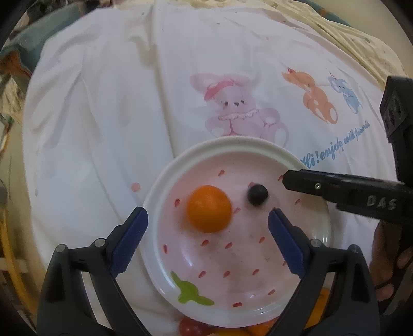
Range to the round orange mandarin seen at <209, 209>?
13.0 cm.
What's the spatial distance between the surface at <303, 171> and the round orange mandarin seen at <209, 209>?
9.5 cm.
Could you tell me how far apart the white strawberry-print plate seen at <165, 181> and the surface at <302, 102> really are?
23.9 cm.
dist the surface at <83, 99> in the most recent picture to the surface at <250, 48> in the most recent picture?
32.5 cm.
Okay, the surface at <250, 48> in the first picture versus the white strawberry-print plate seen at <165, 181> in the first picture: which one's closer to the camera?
The white strawberry-print plate seen at <165, 181> in the first picture.
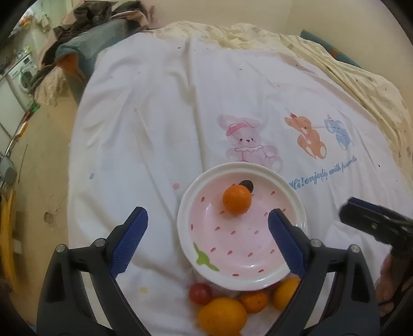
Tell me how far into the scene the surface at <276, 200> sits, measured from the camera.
25.0 cm.
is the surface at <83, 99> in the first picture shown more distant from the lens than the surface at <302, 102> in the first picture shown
No.
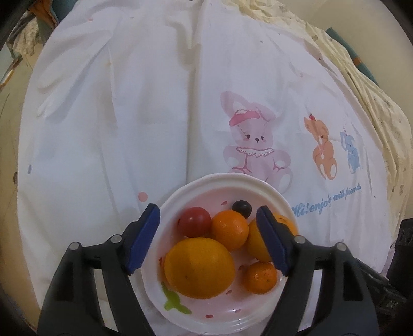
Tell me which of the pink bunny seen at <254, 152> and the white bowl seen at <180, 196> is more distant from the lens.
The pink bunny.
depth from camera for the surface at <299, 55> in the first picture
27.8 cm.
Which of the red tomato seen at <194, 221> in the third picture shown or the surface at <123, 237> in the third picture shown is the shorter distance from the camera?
The surface at <123, 237> in the third picture shown.
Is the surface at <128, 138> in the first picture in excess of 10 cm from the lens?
Yes.
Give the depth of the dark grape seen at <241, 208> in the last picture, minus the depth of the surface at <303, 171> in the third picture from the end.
4.0 cm.
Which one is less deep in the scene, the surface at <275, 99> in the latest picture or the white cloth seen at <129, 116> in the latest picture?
The white cloth seen at <129, 116> in the latest picture.
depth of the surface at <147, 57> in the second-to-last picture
41.2 cm.
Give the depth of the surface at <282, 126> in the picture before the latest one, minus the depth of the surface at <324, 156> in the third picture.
8.0 cm.
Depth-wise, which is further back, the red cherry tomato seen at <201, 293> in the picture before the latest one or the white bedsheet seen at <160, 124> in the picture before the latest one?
The white bedsheet.
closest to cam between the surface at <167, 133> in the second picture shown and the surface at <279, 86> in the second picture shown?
The surface at <167, 133> in the second picture shown.
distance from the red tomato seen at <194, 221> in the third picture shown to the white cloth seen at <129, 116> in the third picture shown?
13.5 cm.
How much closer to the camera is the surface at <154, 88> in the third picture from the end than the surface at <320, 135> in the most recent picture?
7.3 cm.
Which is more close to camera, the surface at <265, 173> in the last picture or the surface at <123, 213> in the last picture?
The surface at <123, 213> in the last picture.
